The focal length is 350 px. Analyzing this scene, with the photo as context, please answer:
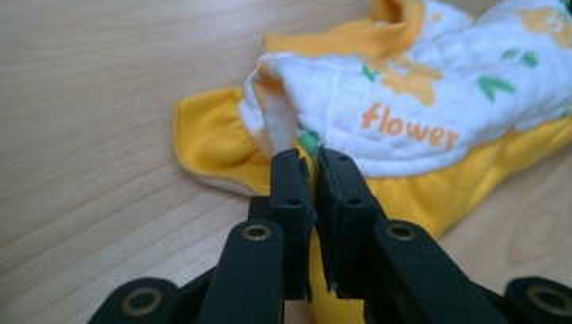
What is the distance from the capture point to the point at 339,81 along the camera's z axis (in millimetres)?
107

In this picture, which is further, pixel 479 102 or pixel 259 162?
pixel 259 162

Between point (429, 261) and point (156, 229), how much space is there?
4.36 inches

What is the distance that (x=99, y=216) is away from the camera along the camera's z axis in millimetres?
137

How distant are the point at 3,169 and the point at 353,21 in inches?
8.41

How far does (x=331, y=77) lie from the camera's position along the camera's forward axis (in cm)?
10.8

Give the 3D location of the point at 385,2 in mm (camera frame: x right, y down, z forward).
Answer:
(62, -101, 218)

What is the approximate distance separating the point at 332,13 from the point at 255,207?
0.615ft

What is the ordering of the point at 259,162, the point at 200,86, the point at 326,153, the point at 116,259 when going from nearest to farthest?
the point at 326,153 < the point at 116,259 < the point at 259,162 < the point at 200,86

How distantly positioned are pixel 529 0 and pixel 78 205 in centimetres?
23.1

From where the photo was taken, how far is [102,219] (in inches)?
5.38

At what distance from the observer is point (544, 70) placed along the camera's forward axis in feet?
0.45

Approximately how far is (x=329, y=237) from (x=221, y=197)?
7.9 centimetres

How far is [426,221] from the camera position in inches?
4.86

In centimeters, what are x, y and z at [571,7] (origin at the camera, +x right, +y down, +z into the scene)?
(14.5, -7.9, 17.9)

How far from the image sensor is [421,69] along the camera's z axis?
12.2cm

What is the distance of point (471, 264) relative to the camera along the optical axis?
0.16 m

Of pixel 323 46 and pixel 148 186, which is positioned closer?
pixel 148 186

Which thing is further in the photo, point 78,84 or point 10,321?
point 78,84

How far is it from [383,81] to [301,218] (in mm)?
56

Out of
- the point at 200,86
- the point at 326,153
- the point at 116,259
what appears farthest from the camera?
the point at 200,86

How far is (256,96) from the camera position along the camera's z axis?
0.14 metres

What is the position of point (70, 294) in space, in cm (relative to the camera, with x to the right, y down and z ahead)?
(-7.8, 4.8, 12.2)
